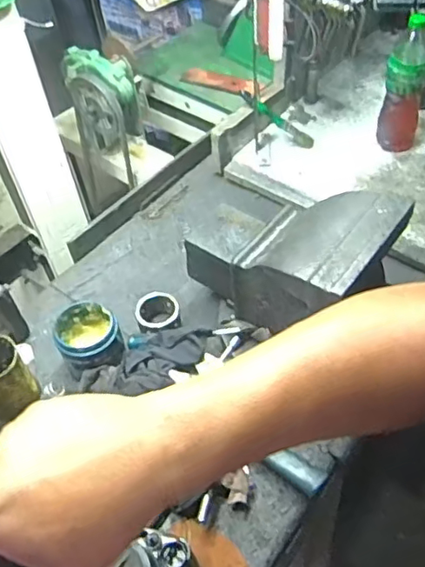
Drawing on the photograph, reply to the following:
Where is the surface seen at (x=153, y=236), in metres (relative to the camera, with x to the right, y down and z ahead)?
(-0.110, -0.089, 1.102)

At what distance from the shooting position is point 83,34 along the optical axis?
213.7cm

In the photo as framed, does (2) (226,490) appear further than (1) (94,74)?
No

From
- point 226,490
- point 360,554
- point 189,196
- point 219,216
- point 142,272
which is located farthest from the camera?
point 360,554

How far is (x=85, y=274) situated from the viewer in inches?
41.87

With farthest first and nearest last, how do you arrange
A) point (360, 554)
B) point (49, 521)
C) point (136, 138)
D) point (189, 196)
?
point (360, 554) > point (136, 138) > point (189, 196) > point (49, 521)

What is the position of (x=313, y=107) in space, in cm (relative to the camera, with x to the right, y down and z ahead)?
(23.4, -40.7, 129.3)

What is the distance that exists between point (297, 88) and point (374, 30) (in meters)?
0.360

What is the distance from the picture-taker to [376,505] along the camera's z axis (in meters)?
1.602

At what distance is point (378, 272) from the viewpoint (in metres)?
0.816

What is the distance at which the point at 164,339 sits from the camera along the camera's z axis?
87.5 centimetres

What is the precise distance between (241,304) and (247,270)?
94 mm

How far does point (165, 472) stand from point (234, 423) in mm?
46

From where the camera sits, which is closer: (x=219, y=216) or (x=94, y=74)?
(x=219, y=216)

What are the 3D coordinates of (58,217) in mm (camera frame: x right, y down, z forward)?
(-295, -127, 1136)

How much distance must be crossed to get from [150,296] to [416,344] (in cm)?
65.1

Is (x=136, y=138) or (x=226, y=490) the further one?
(x=136, y=138)

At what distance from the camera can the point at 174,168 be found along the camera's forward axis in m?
1.185

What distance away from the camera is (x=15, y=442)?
32.8 centimetres

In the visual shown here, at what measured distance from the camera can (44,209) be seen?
1110mm

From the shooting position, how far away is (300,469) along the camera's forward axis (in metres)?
0.748

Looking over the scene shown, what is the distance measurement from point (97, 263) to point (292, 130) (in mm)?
491

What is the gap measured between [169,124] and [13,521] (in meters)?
1.459
